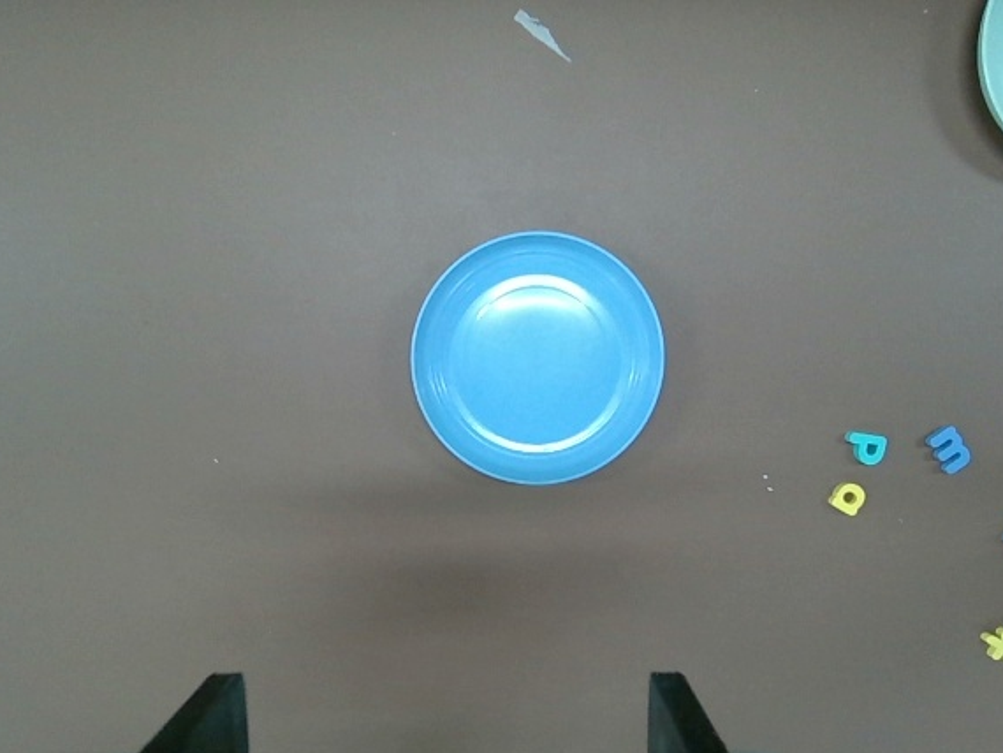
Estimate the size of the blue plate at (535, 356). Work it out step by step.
Real span ≈ 19.6 cm
Edges: (412, 358), (664, 358)
Apparent span = 664 − 412 = 252 px
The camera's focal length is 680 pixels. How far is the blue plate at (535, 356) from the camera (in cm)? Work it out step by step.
Depth = focal length × real span / apparent span = 680 × 19.6 / 252 = 52.9 cm
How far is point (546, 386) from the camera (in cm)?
55.4
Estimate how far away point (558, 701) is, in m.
0.60
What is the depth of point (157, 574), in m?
0.58
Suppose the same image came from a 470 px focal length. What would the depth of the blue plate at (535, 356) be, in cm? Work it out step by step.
Depth = focal length × real span / apparent span = 470 × 19.6 / 252 = 36.6 cm
